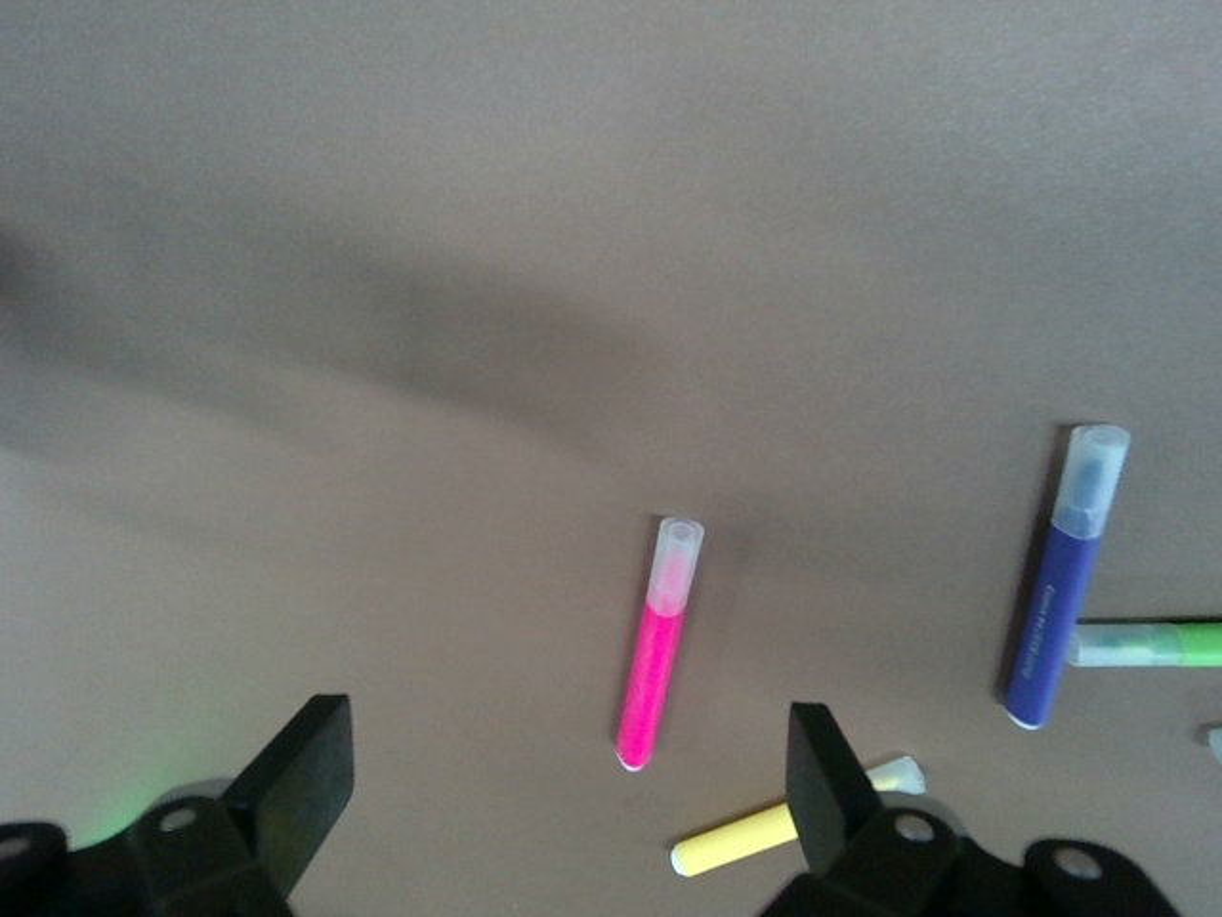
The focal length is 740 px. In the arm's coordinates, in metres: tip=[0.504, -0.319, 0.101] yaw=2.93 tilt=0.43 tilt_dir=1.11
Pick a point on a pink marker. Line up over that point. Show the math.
Pink marker: pixel (680, 535)
Where the gripper would land: (618, 495)
Offset right in the picture ≈ 0.022 m
Offset up in the picture ≈ -0.015 m
Picture right, in the arm's axes = (cos(yaw), sin(yaw)) = (cos(2.93), sin(2.93)) = (-0.978, 0.210)
Picture up, in the arm's axes = (-sin(yaw), cos(yaw)) = (-0.210, -0.978)
Move = offset right × picture right + offset up × picture up = 0.022 × (-0.978, 0.210) + (-0.015) × (-0.210, -0.978) = (-0.018, 0.019) m
Target = tip + move = (0.504, -0.319) + (-0.018, 0.019) = (0.486, -0.300) m
Distance to move = √((-0.018)² + 0.019²) = 0.026 m
Already lined up (within 0.02 m)? 0.026 ≥ 0.02, so no
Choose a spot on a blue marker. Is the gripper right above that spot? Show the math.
Blue marker: pixel (1096, 447)
Where the gripper would land: (618, 495)
Offset right in the picture ≈ 0.147 m
Offset up in the picture ≈ 0.028 m
Picture right, in the arm's axes = (cos(yaw), sin(yaw)) = (cos(2.93), sin(2.93)) = (-0.978, 0.210)
Picture up, in the arm's axes = (-sin(yaw), cos(yaw)) = (-0.210, -0.978)
Move = offset right × picture right + offset up × picture up = 0.147 × (-0.978, 0.210) + 0.028 × (-0.210, -0.978) = (-0.150, 0.003) m
Target = tip + move = (0.504, -0.319) + (-0.150, 0.003) = (0.354, -0.316) m
Distance to move = √((-0.150)² + 0.003²) = 0.150 m
Lined up (within 0.02 m)? 0.150 ≥ 0.02, so no
